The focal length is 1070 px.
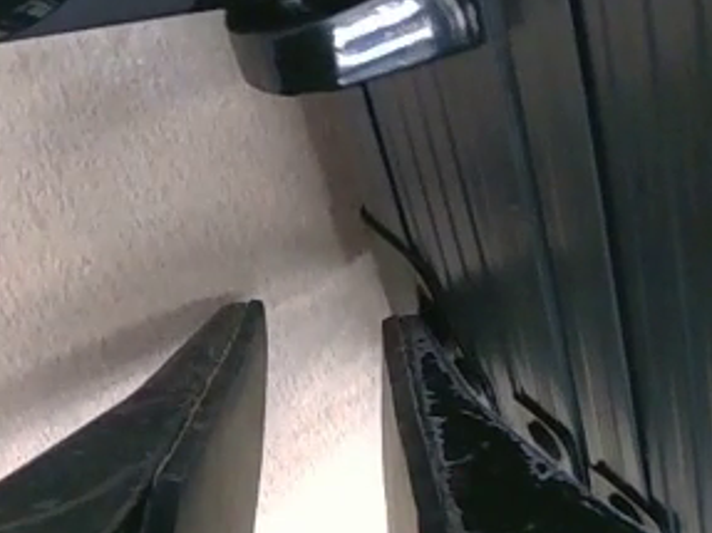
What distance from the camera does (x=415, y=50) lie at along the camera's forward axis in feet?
0.298

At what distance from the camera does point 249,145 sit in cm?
14.7

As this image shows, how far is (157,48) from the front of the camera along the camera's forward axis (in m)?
0.133

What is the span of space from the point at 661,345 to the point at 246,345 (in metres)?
0.057

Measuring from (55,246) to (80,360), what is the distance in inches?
0.72

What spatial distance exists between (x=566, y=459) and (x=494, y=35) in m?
0.057

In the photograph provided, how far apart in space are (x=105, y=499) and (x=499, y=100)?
0.049 m

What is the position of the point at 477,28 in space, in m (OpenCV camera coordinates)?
(0.011, -0.021, 0.092)

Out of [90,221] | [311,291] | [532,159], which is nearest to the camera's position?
[532,159]

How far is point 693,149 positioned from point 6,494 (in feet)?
0.192

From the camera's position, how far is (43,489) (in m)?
0.087

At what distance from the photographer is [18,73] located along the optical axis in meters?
0.126

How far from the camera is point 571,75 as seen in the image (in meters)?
0.085

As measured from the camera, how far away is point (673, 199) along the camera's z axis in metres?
0.082

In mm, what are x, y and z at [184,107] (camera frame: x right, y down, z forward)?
(-22, -21, 139)

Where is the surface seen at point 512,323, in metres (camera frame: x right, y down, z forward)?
(0.018, 0.006, 0.124)

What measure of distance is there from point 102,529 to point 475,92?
0.052 meters

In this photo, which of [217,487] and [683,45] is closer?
[683,45]

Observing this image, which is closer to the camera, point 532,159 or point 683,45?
point 683,45

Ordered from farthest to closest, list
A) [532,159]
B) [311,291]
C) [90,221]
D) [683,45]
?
[311,291] > [90,221] > [532,159] > [683,45]

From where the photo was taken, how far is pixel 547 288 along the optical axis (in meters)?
0.111

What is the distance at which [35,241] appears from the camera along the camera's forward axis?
0.450ft
